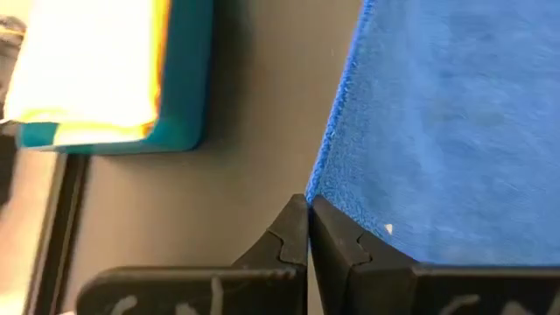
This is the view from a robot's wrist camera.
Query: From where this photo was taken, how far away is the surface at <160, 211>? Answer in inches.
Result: 11.3 in from the camera.
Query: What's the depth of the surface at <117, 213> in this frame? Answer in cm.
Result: Roughly 30.8 cm.
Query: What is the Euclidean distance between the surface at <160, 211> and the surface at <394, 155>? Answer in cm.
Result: Roughly 22.7 cm.
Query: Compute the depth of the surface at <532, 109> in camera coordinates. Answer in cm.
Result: Around 18.6 cm.
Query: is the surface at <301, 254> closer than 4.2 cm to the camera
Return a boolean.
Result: false
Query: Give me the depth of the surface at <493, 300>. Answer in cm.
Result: Maybe 3.6 cm.
